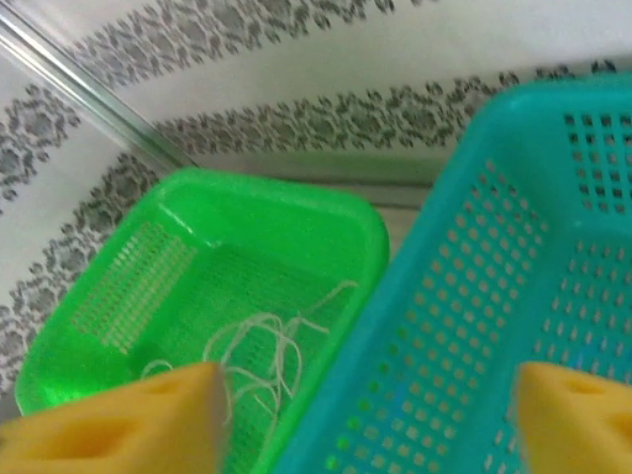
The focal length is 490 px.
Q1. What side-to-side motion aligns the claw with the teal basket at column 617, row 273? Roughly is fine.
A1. right 16 cm

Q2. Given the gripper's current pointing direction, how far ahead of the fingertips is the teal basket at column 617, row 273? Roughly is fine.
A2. 18 cm

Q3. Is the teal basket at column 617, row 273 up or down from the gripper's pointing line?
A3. down

